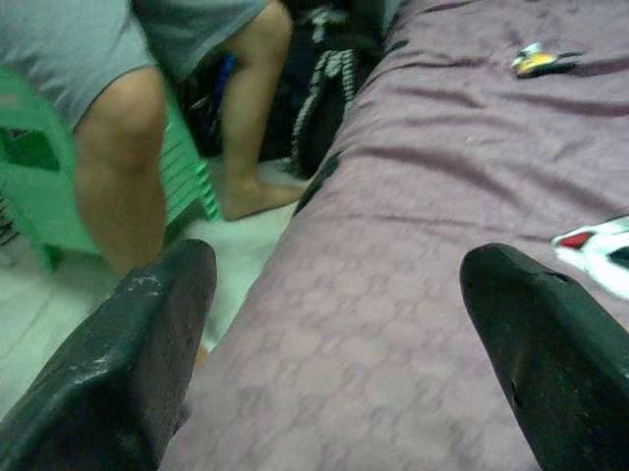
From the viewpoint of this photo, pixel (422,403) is 17.6 cm away.
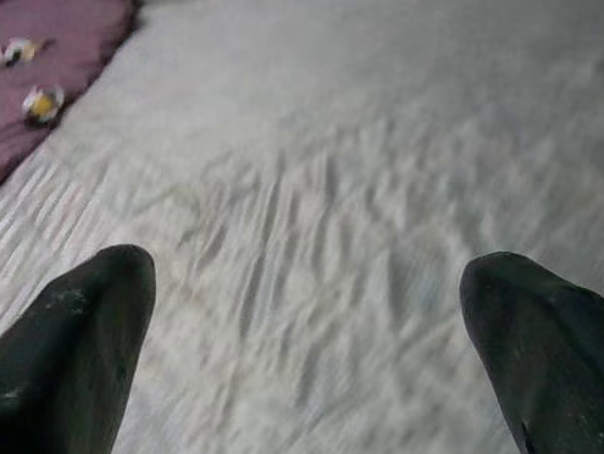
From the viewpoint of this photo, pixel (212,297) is 50.2 cm away.
